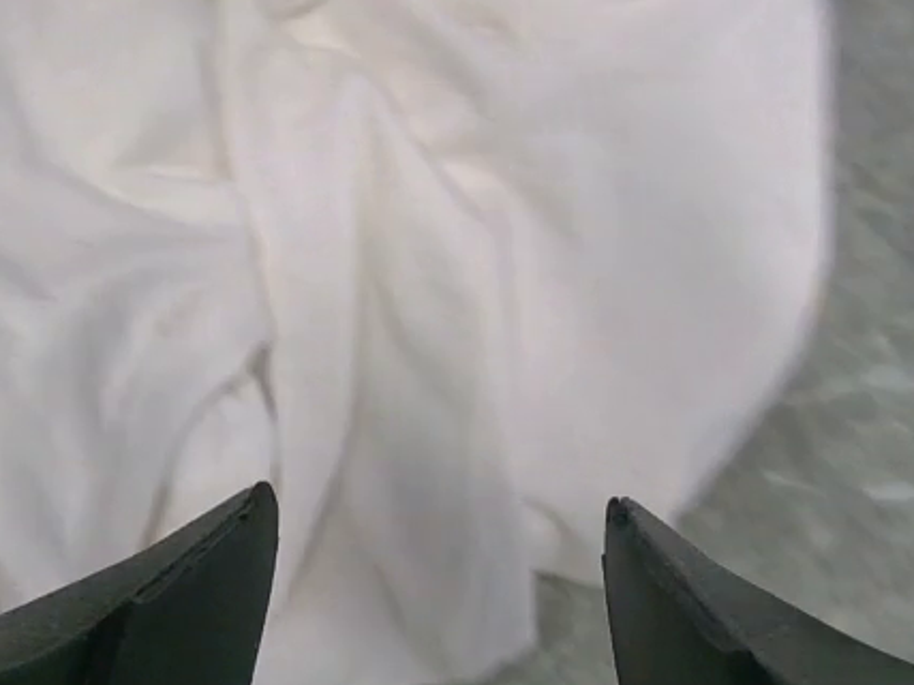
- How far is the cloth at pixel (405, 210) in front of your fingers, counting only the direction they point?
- 9.3 cm
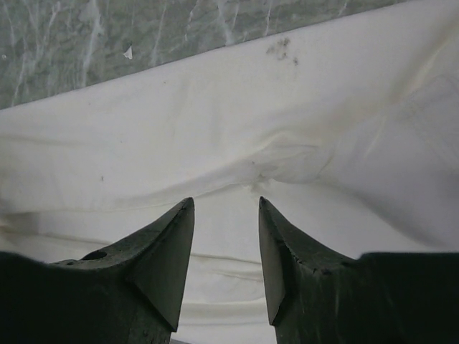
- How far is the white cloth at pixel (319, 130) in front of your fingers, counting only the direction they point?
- 5.8 cm
